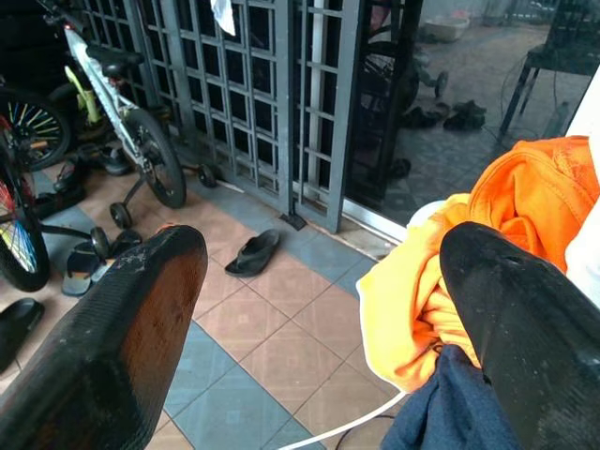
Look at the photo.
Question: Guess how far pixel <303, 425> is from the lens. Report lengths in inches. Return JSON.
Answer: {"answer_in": 34.1}

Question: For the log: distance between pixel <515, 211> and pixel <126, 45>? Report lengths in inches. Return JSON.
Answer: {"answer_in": 70.6}

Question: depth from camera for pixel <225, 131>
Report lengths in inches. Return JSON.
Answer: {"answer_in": 57.9}

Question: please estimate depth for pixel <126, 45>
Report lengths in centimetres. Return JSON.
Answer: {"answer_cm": 160.6}

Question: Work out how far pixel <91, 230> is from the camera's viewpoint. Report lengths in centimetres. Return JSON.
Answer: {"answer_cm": 122.6}

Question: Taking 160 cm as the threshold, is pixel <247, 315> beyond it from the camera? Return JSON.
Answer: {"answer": false}

